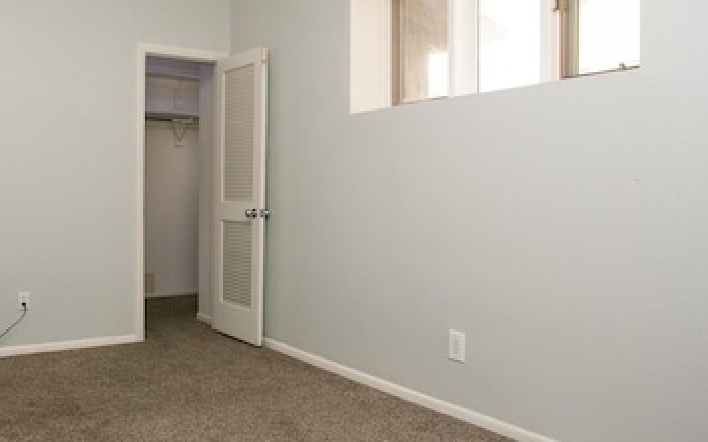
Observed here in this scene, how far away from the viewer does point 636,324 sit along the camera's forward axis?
2.42 meters

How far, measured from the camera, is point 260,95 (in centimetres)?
418

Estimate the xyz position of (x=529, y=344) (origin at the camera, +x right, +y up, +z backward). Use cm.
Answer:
(69, -50, -277)

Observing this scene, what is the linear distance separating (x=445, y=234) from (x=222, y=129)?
212 cm

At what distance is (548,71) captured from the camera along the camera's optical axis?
114 inches

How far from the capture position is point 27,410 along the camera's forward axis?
2.78m

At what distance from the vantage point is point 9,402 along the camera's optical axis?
2872 millimetres

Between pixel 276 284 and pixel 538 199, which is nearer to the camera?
pixel 538 199

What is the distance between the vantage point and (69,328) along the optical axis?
4025 millimetres

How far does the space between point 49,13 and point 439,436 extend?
3.38 metres

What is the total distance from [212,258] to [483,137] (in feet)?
8.17

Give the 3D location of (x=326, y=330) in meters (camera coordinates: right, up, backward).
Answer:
(-0.17, -0.63, -3.79)

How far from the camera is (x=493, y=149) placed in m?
2.89

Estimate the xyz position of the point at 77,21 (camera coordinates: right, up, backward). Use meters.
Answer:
(-1.79, 1.30, -4.04)

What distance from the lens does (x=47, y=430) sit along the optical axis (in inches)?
100

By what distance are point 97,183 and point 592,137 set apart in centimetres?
300

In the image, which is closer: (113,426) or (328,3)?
(113,426)

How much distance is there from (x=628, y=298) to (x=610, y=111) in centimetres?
66

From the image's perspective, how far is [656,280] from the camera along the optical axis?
237cm

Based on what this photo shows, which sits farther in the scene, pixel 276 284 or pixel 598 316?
pixel 276 284

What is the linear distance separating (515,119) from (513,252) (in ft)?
1.77
